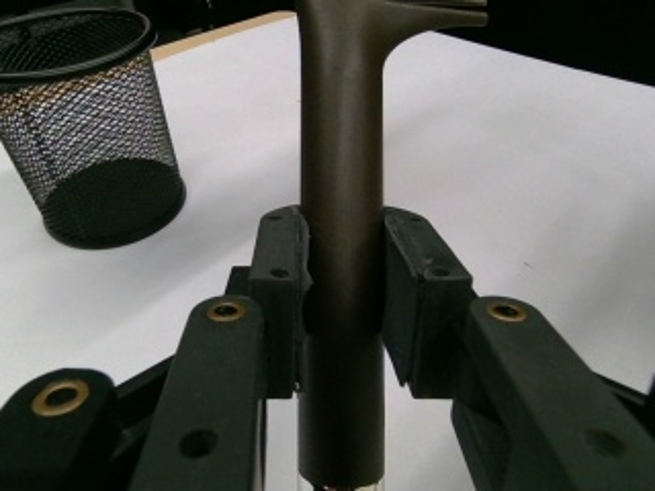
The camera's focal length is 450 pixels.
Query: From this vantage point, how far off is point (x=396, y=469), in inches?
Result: About 6.3 in.
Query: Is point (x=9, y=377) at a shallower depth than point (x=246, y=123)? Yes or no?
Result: Yes.
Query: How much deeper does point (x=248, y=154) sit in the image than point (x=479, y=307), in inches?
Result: About 9.2 in.
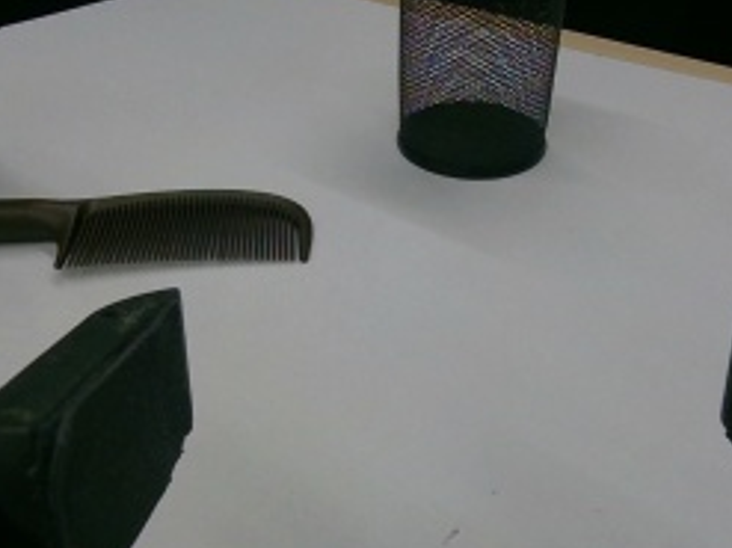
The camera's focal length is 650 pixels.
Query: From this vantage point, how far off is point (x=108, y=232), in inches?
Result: About 11.5 in.
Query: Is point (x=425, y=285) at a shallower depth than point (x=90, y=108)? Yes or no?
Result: Yes.
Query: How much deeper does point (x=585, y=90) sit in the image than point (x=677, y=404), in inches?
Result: About 7.9 in.
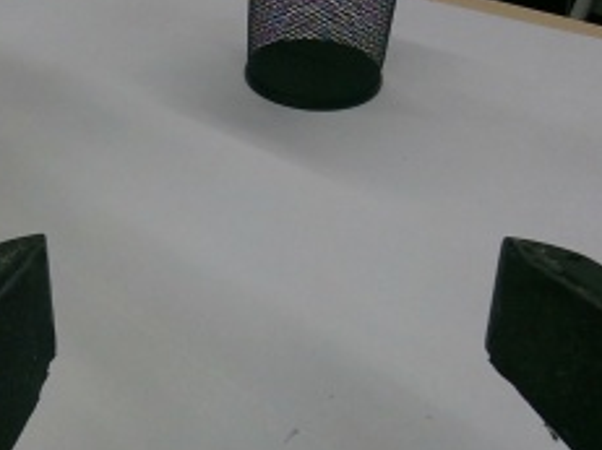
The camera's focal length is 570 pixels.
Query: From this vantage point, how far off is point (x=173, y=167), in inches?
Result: About 10.8 in.
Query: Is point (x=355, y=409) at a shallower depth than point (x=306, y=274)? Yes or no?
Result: Yes.
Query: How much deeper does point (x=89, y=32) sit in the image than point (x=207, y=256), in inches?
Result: About 6.0 in.
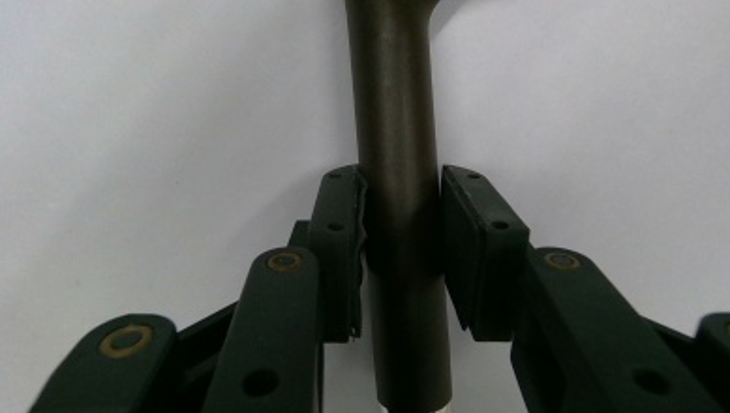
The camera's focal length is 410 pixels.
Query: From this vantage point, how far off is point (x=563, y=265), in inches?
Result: About 2.6 in.
